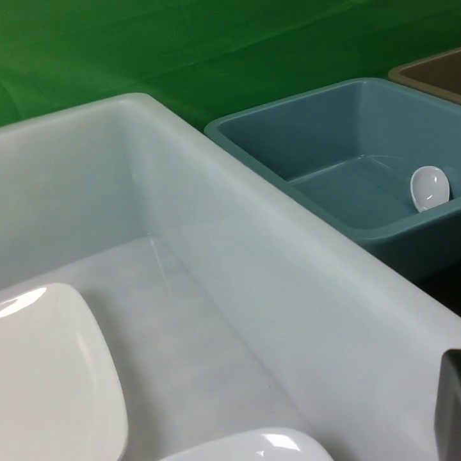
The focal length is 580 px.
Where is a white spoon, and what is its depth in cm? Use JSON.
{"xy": [428, 180], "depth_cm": 60.6}
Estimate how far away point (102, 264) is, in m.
0.581
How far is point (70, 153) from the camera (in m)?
0.550
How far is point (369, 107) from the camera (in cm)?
69.2
